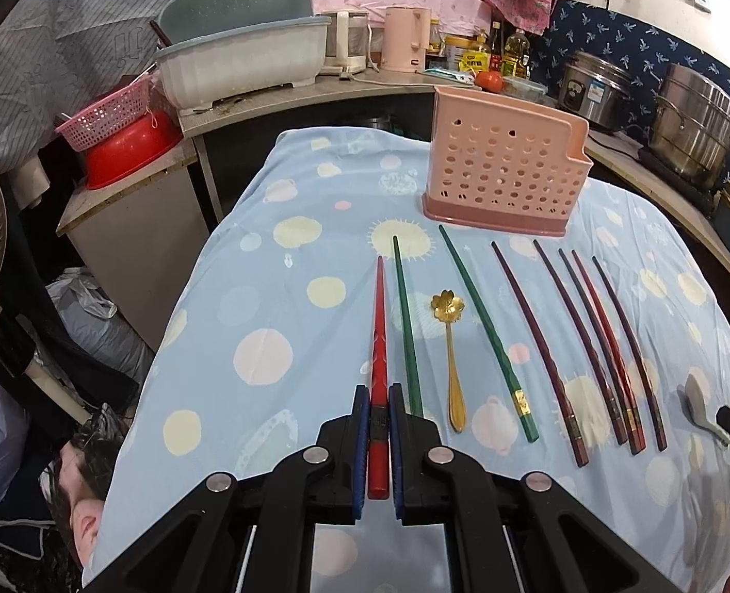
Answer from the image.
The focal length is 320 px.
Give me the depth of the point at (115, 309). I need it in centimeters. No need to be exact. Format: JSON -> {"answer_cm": 64}
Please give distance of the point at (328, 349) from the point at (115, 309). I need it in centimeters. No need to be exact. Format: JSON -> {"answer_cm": 74}
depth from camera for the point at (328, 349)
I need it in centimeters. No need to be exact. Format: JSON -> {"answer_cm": 23}
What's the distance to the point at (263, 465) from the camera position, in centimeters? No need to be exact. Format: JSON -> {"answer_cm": 17}
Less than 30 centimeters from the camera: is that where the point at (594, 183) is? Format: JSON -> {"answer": false}
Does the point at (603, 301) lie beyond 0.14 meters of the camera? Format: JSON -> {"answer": true}
